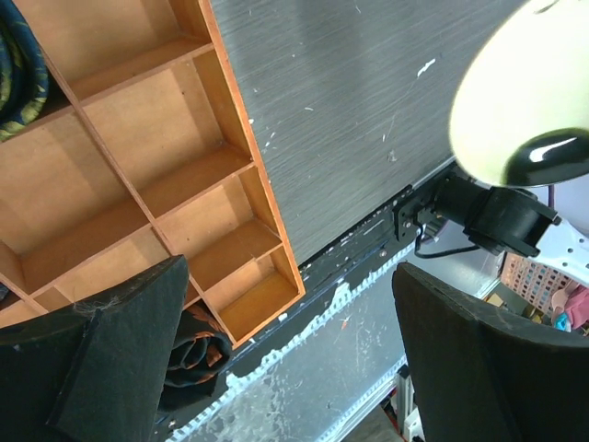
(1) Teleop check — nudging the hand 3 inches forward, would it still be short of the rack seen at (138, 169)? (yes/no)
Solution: Yes.
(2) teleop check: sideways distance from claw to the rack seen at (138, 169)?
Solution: Probably 11.1 centimetres left.
